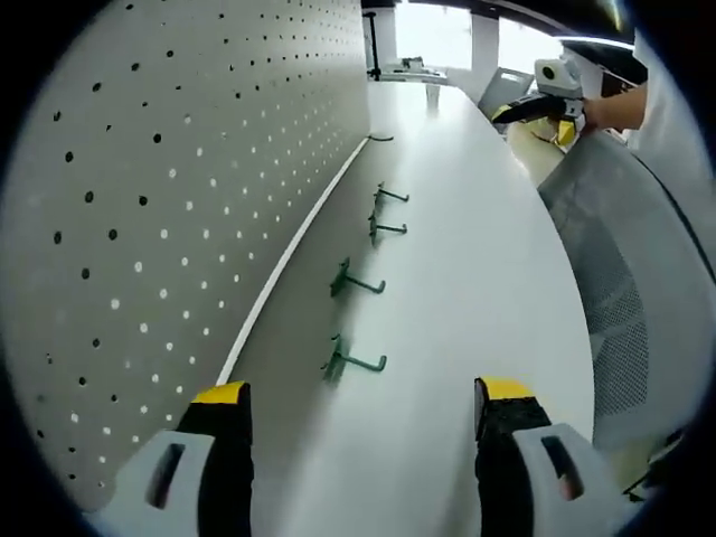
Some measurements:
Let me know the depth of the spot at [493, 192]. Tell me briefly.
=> The spot at [493, 192] sits 0.320 metres from the camera.
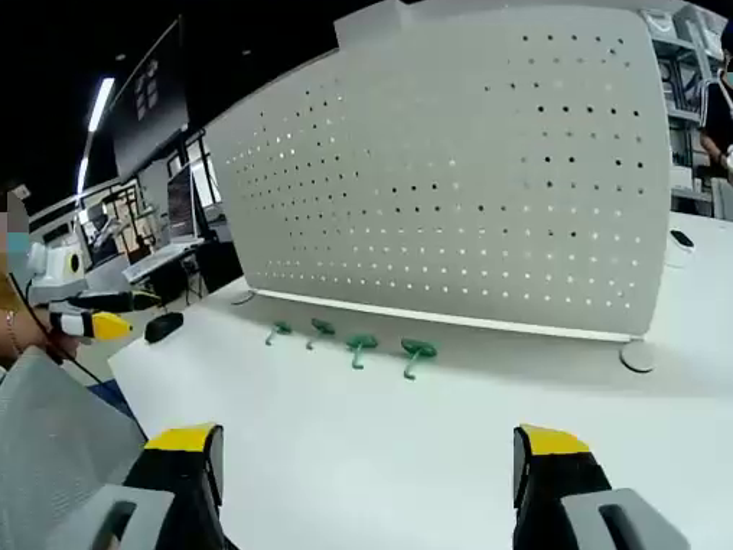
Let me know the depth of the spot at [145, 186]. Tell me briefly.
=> The spot at [145, 186] sits 4.081 metres from the camera.
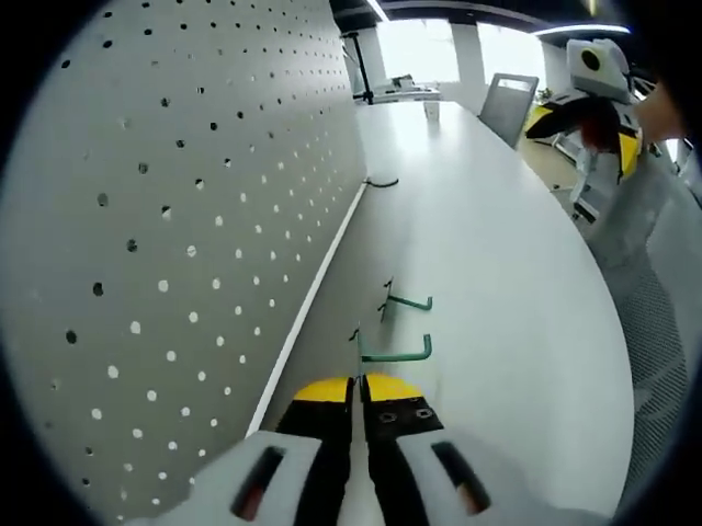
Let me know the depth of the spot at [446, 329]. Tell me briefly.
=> The spot at [446, 329] sits 0.180 metres from the camera.
